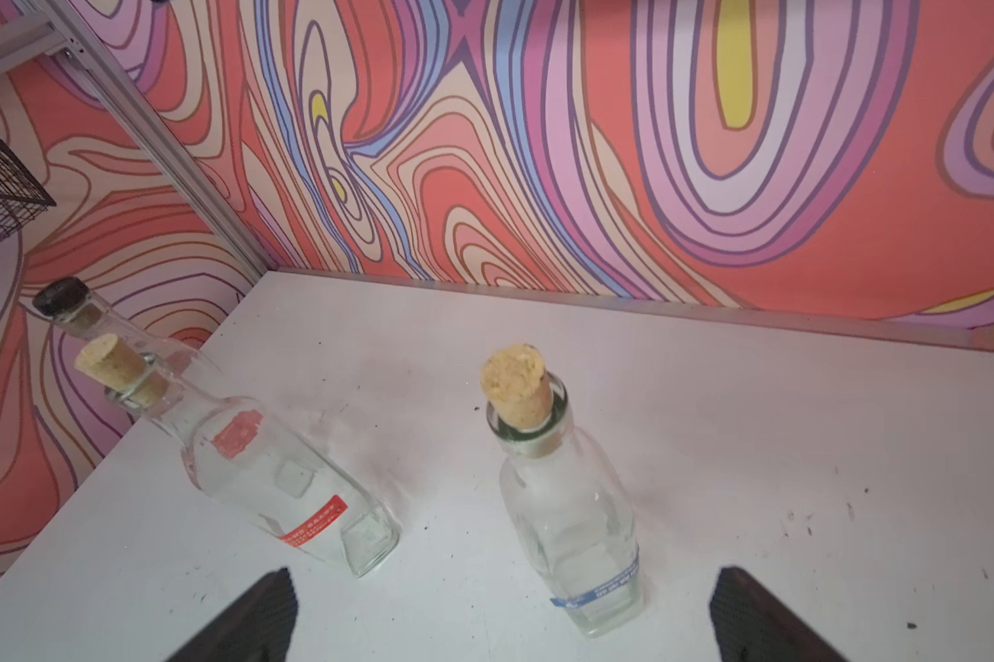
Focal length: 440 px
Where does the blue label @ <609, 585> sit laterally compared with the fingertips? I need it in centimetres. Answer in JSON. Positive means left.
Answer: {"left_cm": -5.6}
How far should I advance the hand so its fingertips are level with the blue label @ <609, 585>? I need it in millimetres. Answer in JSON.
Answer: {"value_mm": 100}
